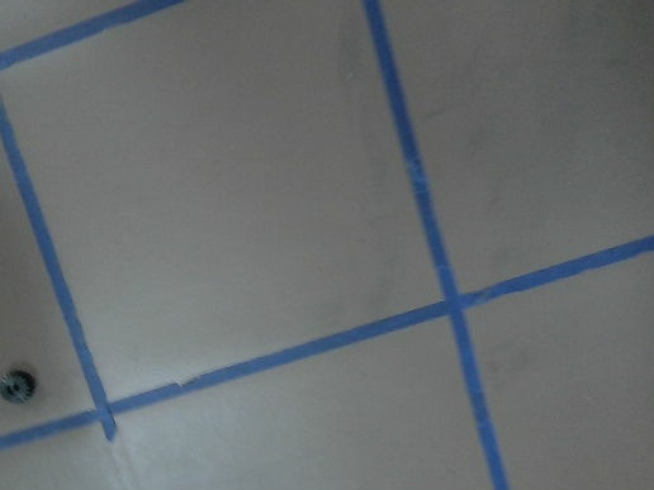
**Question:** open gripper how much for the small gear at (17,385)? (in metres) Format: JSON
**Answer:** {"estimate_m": 0.023}

